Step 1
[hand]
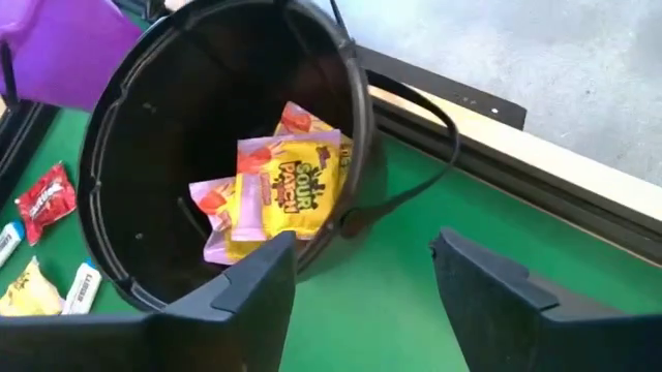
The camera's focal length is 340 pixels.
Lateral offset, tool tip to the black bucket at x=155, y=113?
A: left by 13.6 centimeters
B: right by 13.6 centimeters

A

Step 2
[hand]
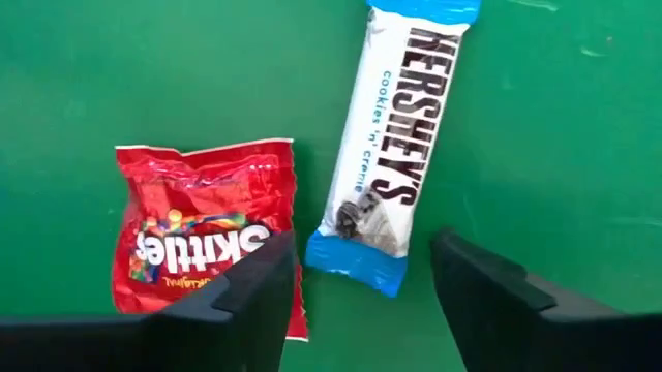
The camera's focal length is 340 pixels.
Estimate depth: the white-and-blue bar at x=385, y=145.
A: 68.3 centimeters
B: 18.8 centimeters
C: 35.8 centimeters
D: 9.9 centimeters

D

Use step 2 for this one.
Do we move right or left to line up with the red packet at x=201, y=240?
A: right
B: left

B

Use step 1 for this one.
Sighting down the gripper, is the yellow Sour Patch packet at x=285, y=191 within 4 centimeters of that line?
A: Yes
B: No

B

